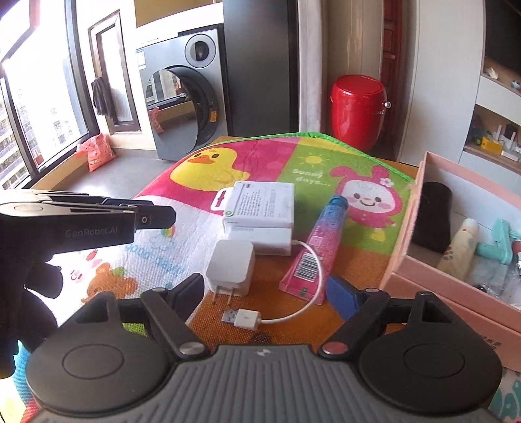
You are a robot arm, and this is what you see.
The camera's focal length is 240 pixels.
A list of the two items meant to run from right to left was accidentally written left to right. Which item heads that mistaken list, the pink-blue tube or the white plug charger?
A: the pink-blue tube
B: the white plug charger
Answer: B
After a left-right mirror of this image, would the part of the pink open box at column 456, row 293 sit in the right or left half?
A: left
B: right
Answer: A
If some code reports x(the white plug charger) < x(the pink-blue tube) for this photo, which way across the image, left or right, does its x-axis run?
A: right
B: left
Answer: A
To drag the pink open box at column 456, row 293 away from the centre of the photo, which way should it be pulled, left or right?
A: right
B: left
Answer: A
